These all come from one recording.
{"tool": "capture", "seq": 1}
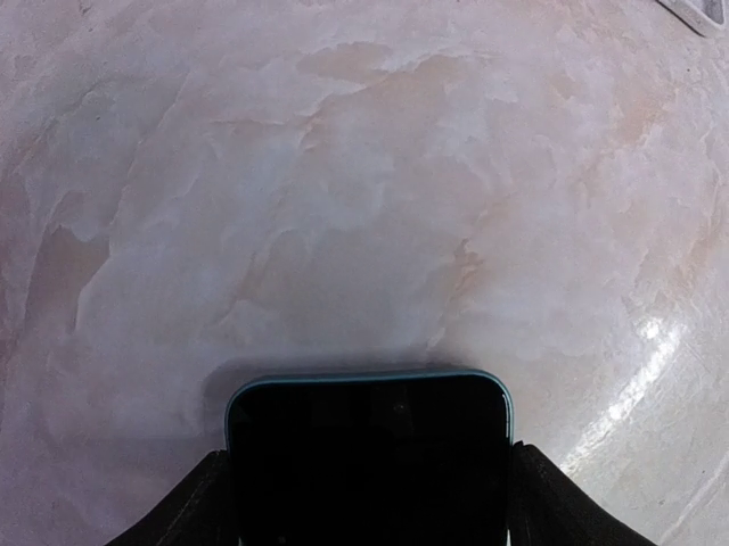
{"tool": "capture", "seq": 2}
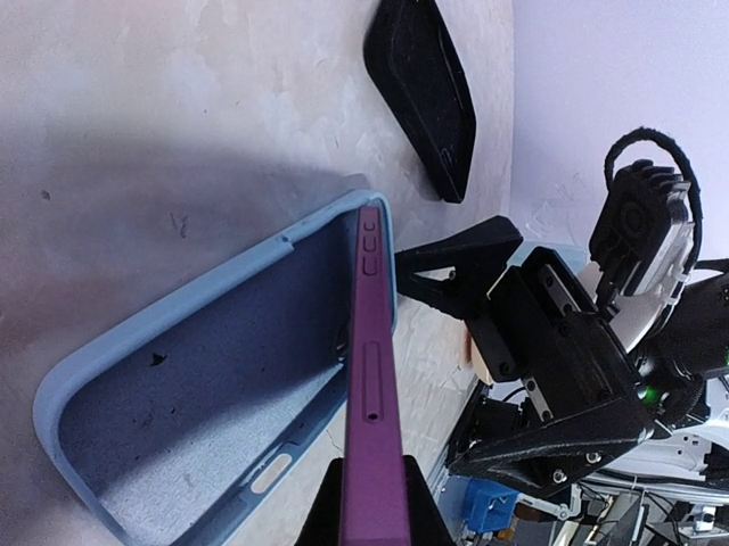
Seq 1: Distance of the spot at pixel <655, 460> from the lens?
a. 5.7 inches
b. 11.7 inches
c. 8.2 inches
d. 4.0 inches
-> d.
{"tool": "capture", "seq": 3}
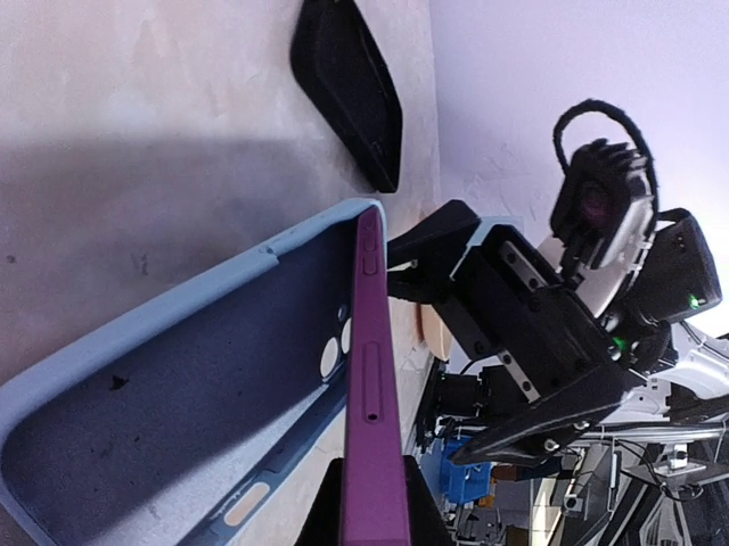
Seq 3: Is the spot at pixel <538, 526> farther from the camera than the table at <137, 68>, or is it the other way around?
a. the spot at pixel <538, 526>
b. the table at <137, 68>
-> a.
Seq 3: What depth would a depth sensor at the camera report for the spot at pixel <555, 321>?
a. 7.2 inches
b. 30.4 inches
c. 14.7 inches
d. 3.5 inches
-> a.
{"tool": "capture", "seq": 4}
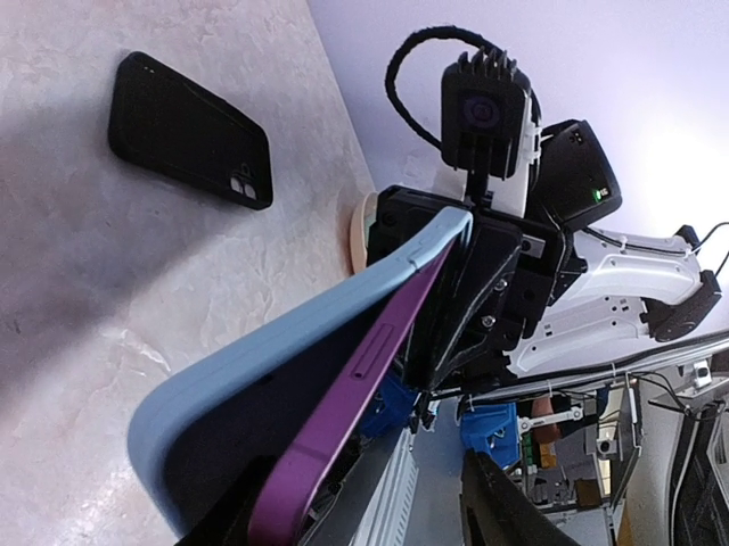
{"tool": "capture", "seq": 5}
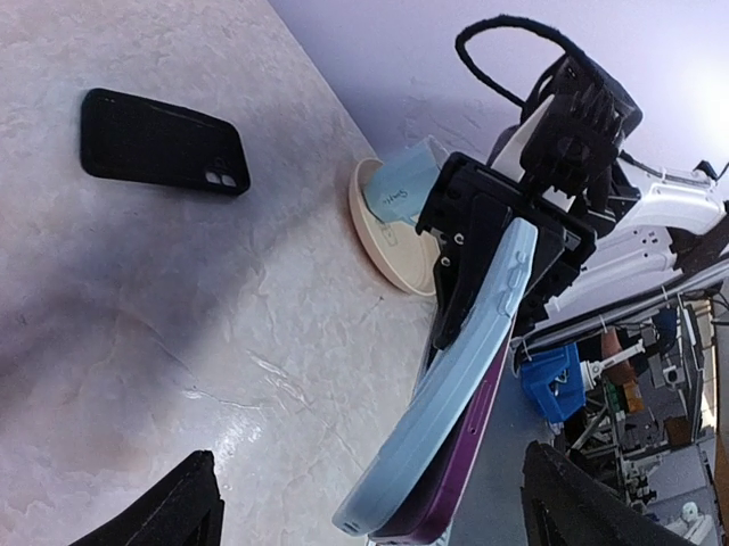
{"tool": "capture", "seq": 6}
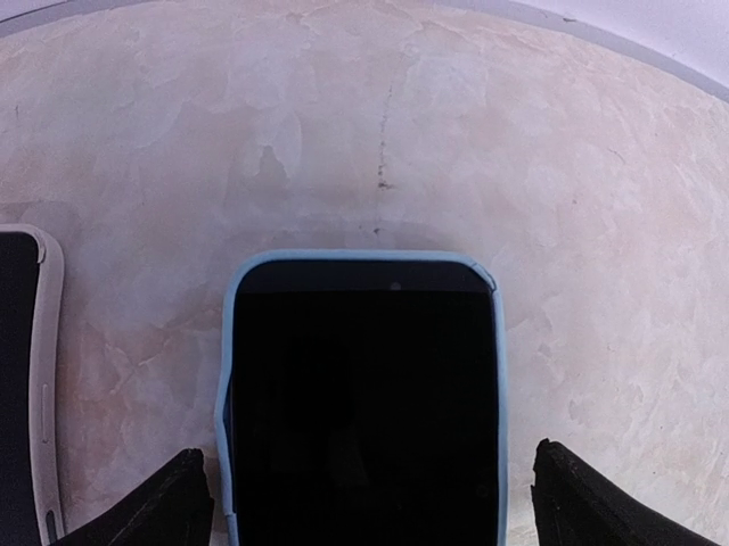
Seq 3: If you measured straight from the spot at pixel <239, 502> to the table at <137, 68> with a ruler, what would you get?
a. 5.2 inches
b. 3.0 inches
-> a.
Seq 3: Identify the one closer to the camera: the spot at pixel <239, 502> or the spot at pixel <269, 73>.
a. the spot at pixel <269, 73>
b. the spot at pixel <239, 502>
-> b.
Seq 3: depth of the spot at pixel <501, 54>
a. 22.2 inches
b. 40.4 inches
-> a.
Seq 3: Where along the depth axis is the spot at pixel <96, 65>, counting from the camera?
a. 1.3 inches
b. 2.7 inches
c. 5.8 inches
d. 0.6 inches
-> b.
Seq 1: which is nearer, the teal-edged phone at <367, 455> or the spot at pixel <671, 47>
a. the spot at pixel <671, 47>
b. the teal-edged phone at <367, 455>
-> b.
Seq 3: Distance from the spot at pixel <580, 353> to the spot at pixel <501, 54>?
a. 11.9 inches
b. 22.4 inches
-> b.
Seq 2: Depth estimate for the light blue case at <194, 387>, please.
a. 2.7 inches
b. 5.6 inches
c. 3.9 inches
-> c.
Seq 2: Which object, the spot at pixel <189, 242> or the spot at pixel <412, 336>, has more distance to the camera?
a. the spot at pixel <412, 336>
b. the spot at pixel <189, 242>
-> a.
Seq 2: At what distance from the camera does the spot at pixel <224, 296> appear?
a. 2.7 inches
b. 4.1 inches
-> b.
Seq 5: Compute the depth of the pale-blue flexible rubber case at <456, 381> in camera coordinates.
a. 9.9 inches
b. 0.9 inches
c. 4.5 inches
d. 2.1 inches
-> c.
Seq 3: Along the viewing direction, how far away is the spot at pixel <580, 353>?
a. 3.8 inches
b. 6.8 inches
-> b.
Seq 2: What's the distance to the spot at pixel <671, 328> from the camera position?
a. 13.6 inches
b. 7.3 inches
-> b.
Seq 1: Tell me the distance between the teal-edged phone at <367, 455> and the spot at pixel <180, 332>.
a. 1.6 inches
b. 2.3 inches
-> b.
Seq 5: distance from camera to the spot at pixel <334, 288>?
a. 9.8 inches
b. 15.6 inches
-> b.
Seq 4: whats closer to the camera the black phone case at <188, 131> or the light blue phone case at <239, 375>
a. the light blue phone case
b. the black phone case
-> a.
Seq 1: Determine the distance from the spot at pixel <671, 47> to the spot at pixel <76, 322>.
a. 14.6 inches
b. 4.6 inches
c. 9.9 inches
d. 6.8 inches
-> c.
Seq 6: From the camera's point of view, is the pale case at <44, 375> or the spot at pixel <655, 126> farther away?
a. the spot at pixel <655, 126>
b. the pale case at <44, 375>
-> a.
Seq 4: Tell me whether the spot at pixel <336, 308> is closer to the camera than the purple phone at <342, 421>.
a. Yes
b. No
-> b.
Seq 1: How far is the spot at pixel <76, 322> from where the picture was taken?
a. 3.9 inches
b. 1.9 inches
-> a.
